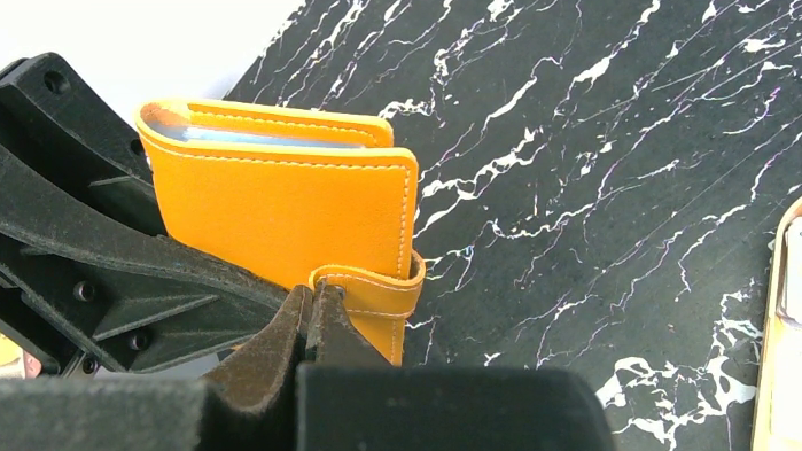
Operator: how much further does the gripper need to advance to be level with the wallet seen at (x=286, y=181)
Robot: Roughly 1.0 centimetres
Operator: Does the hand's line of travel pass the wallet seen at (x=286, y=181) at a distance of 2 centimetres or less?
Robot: No
